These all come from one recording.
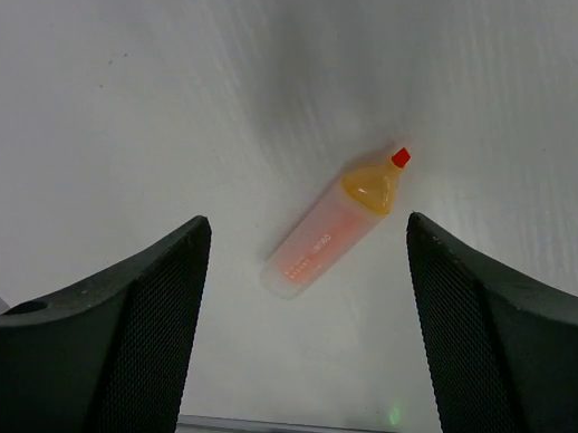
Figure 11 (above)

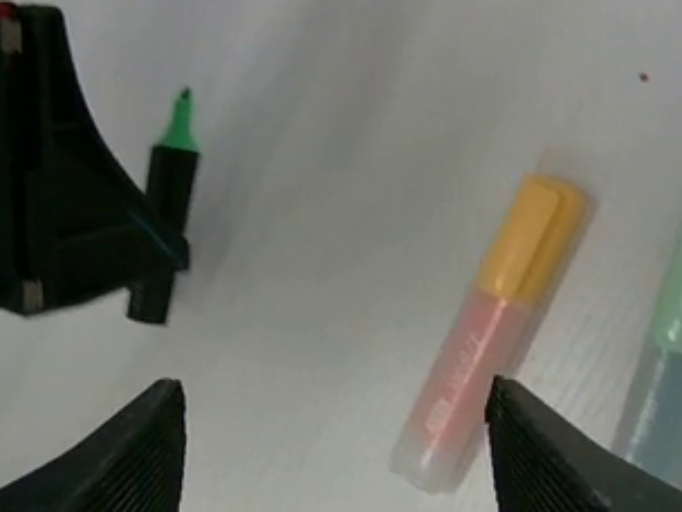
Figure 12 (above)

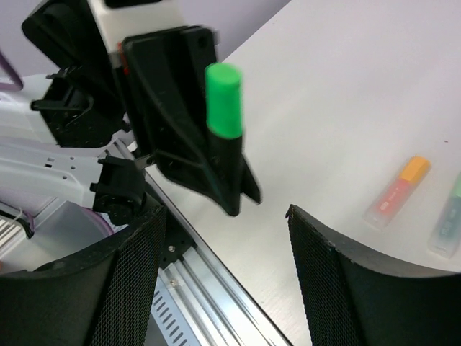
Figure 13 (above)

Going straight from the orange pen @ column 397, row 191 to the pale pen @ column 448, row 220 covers 0.062 meters.
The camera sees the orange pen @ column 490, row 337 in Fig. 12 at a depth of 0.304 meters.
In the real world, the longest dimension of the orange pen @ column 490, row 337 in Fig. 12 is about 0.118 meters.
